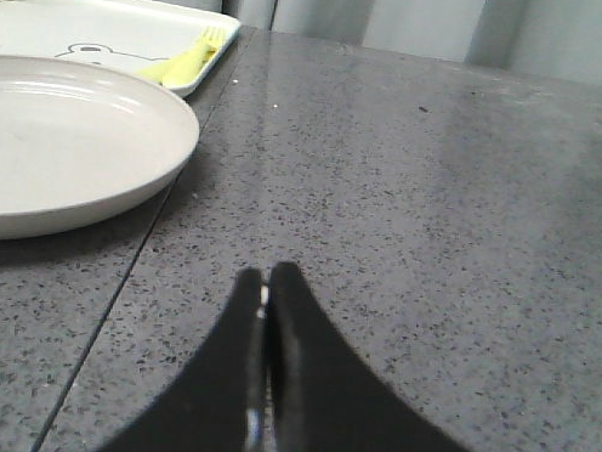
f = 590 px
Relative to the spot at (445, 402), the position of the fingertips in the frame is higher.
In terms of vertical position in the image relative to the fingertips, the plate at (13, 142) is further up.
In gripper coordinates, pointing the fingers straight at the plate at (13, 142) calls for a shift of 14.1 centimeters to the left and 4.3 centimeters down.
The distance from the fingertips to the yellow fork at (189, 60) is 38.4 centimeters.
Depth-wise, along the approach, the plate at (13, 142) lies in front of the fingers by 21.6 centimeters.
